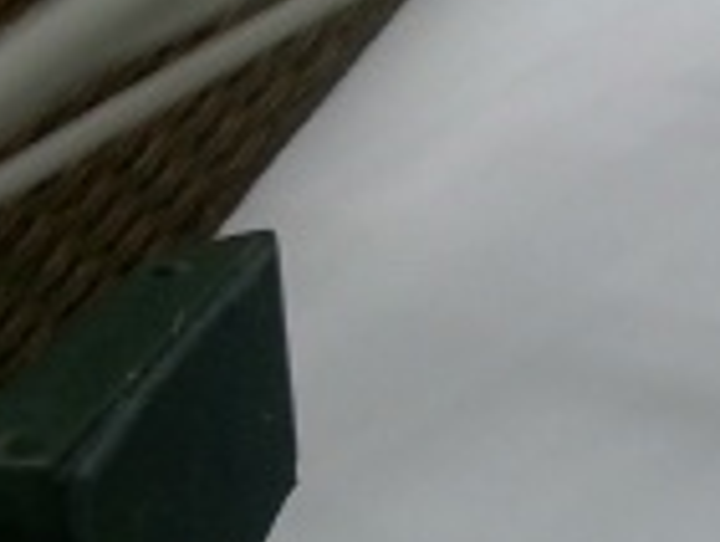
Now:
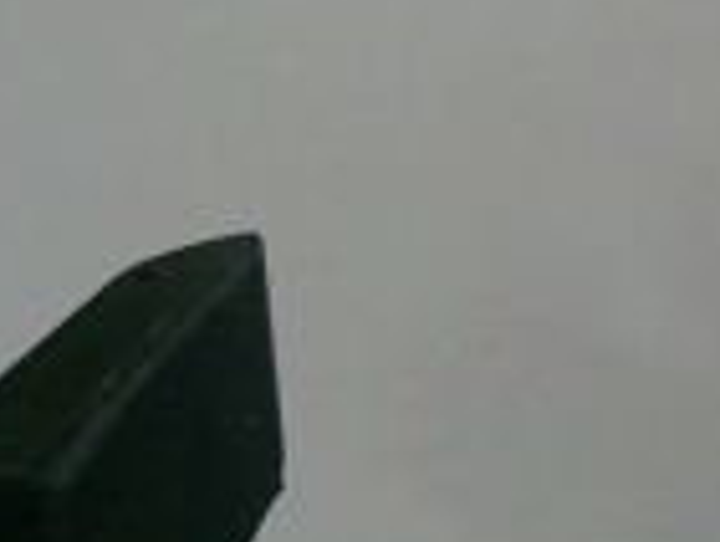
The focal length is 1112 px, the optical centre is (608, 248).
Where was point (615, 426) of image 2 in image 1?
out of view
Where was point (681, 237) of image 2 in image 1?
out of view
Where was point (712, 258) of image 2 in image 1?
out of view
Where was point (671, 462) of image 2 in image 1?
out of view
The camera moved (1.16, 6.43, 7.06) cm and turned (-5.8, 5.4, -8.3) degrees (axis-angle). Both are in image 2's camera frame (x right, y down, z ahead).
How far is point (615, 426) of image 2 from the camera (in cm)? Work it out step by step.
Same point in image 1: out of view, so can't triangulate
Depth ≈ 19.2 cm
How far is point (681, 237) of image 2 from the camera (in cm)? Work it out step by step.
Same point in image 1: out of view, so can't triangulate
Depth ≈ 21.0 cm
